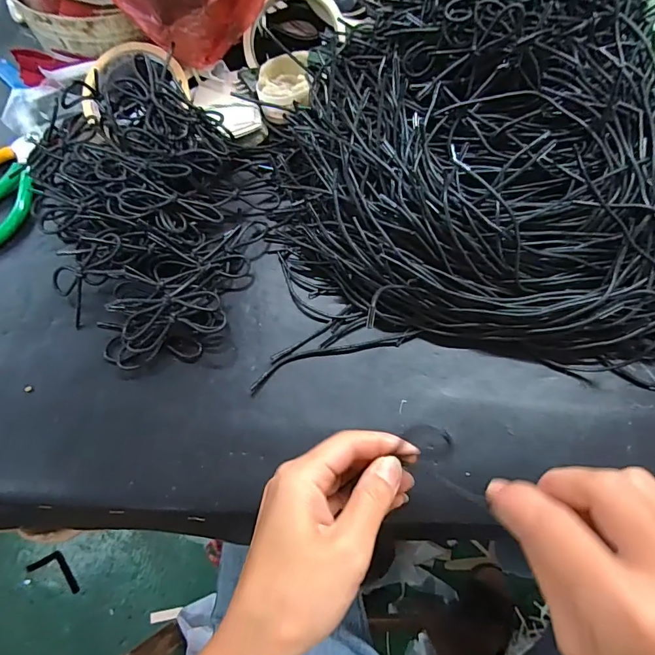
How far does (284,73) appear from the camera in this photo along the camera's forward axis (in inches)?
14.68

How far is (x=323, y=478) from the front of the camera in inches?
8.70

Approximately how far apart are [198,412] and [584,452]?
0.835 ft

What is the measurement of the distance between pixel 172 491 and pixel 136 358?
9.6cm

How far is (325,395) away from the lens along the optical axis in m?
0.299

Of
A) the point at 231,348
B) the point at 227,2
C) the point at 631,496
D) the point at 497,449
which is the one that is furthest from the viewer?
the point at 227,2

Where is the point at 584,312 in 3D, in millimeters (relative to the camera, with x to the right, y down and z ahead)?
(165, -10, 279)

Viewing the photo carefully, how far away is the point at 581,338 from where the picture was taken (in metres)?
0.293

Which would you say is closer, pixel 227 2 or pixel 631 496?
pixel 631 496

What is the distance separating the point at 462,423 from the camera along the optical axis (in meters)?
0.287

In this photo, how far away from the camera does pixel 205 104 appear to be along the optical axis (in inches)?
15.41

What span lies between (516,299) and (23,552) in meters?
1.116

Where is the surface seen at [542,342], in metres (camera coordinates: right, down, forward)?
(0.144, 0.010, 0.292)

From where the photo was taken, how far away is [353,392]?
30.1 centimetres

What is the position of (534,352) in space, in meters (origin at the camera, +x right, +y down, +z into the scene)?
(0.140, 0.017, 0.295)

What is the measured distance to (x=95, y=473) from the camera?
0.964 ft

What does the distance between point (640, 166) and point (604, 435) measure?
179 millimetres

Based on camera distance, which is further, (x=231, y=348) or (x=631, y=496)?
(x=231, y=348)

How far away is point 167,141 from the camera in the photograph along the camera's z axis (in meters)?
0.348

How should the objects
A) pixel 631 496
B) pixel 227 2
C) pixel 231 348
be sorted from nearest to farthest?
pixel 631 496 < pixel 231 348 < pixel 227 2

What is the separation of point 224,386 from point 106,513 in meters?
0.112

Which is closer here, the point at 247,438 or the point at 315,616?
the point at 315,616

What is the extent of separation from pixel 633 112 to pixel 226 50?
329 mm
